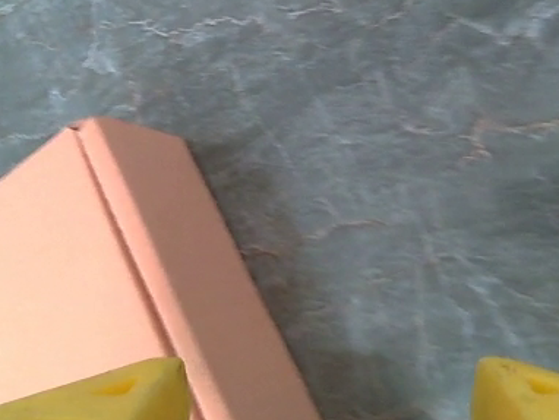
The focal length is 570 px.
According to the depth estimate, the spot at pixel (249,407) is 0.137 m from the camera.
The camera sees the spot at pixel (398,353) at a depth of 0.151 m.
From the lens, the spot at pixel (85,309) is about 0.142 m away.
